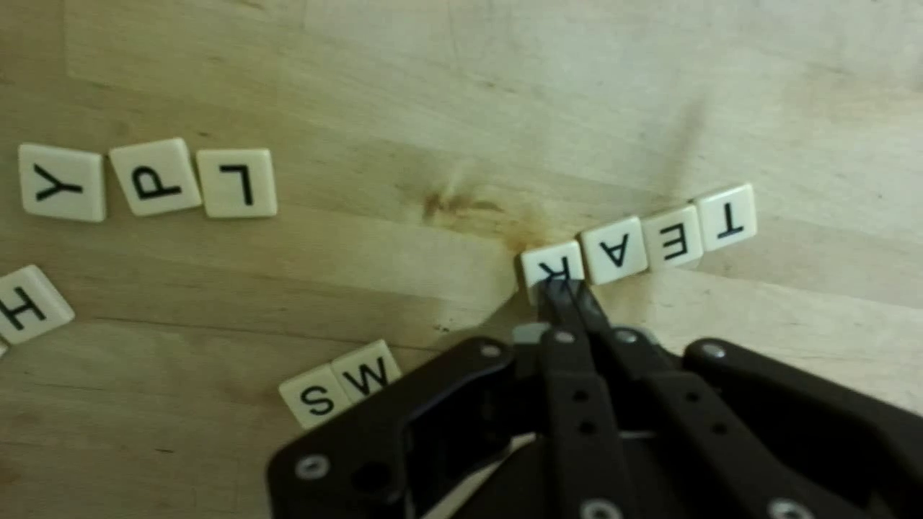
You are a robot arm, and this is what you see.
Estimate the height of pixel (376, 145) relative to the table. 0 inches
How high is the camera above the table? 6 inches
